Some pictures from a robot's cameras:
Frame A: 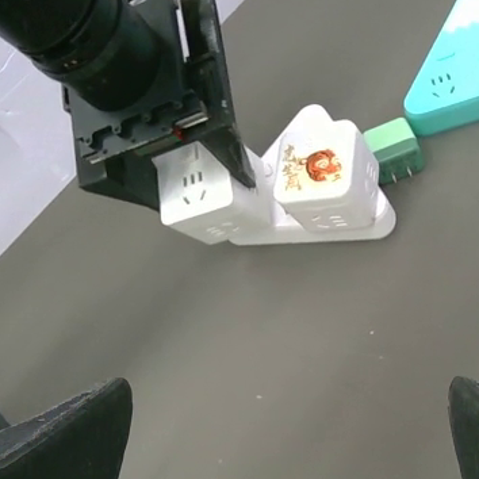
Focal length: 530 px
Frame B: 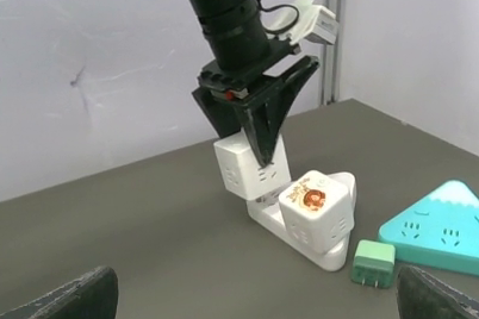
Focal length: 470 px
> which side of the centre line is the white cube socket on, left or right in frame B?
Right
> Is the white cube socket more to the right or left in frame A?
Right
